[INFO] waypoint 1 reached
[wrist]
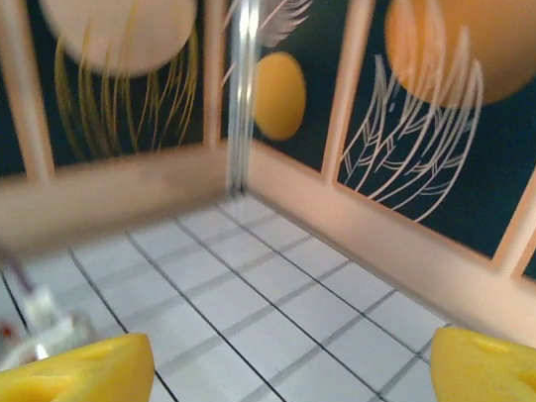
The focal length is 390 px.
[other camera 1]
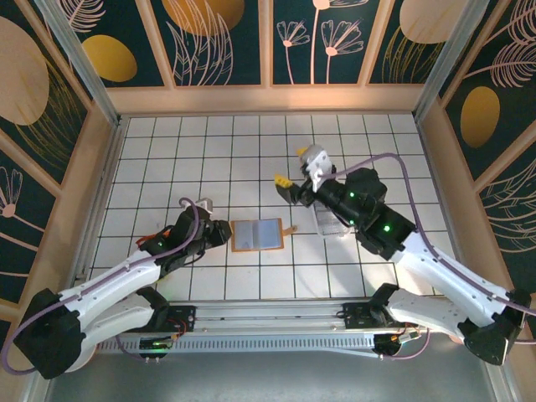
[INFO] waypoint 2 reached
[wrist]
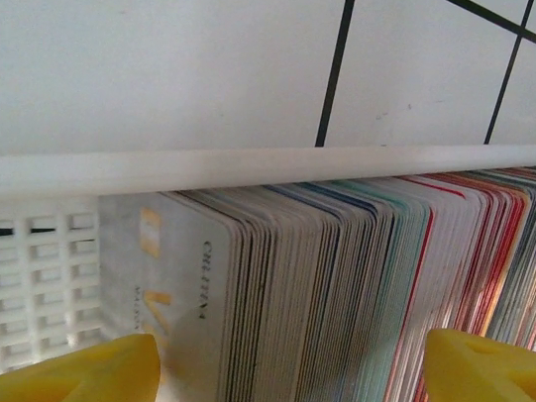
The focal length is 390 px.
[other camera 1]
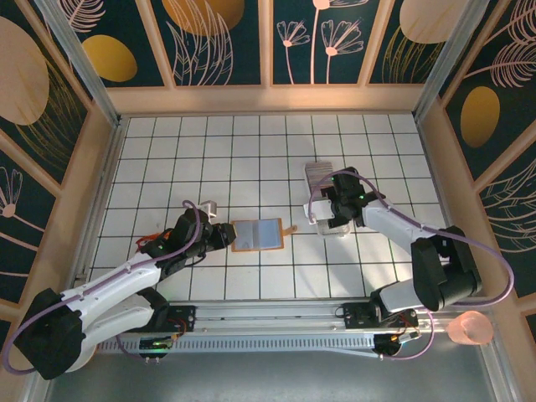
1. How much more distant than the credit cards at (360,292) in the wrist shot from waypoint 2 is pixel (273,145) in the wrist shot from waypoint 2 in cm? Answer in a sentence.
It's 4.3 centimetres deeper.
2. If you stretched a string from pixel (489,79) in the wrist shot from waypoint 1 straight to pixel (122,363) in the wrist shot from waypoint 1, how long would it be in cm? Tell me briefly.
Close to 58.4 centimetres.
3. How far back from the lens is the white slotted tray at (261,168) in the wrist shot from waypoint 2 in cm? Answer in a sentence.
I'd estimate 8.6 centimetres.
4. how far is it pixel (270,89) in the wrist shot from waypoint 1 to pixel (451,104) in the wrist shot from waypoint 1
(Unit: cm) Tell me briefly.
Just about 39.5 centimetres.
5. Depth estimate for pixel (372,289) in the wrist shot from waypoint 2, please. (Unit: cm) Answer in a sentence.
It's 9.3 centimetres away.
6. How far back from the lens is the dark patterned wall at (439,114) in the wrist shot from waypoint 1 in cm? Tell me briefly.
About 58.4 centimetres.
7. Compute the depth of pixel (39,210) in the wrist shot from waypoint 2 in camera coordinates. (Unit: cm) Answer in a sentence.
It's 10.6 centimetres away.
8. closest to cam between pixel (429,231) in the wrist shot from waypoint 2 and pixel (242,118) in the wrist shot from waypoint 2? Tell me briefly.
Pixel (429,231) in the wrist shot from waypoint 2, I think.
